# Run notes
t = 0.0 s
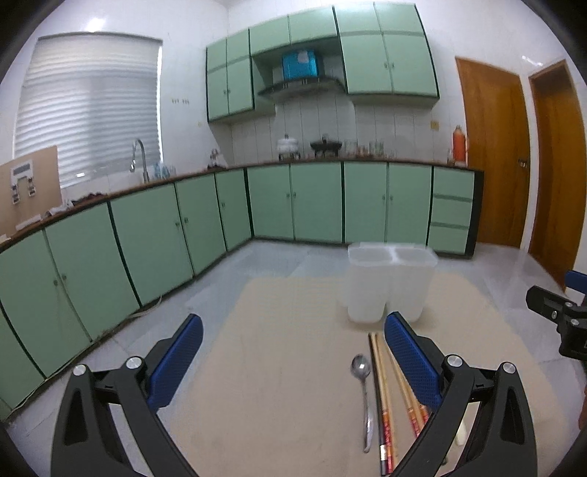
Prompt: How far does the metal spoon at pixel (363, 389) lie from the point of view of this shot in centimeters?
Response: 25 centimeters

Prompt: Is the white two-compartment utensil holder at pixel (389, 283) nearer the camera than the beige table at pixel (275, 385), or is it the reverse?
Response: the beige table

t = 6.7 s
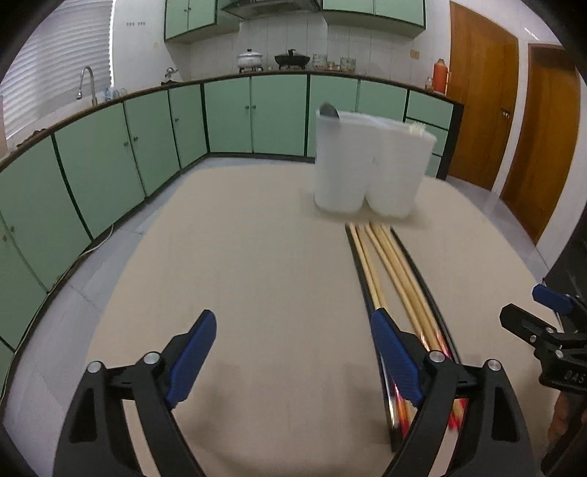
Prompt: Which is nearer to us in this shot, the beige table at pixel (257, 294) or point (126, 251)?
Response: the beige table at pixel (257, 294)

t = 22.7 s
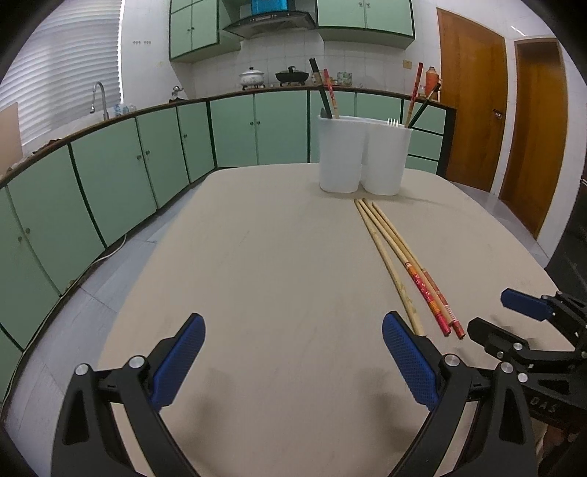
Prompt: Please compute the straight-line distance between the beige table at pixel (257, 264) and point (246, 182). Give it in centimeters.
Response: 23 centimeters

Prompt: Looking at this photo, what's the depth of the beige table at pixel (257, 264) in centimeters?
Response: 22 centimeters

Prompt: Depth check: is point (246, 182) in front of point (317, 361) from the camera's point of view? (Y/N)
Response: N

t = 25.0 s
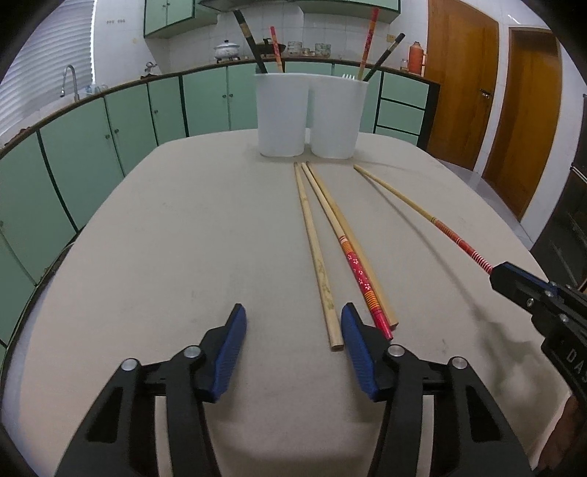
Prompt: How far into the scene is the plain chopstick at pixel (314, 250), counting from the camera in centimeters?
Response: 16 centimeters

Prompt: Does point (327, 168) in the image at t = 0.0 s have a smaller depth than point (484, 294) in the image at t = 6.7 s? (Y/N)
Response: N

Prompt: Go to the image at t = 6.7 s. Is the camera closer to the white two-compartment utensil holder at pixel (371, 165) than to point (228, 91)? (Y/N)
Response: Y

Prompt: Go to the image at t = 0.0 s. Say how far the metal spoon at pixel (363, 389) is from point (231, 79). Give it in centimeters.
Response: 260 centimeters

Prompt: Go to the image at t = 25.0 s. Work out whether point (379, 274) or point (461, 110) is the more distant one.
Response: point (461, 110)

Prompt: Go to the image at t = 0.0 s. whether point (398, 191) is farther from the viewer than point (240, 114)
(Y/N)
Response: N

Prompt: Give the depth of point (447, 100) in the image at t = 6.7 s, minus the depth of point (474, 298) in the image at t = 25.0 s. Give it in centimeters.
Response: 94 centimeters

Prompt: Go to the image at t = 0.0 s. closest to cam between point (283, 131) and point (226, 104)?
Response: point (226, 104)

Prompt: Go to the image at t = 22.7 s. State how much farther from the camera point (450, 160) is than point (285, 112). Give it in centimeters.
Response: 24 centimeters

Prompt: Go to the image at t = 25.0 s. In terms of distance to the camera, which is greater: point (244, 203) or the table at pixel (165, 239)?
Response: point (244, 203)

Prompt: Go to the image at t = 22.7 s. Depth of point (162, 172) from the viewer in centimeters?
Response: 135 centimeters

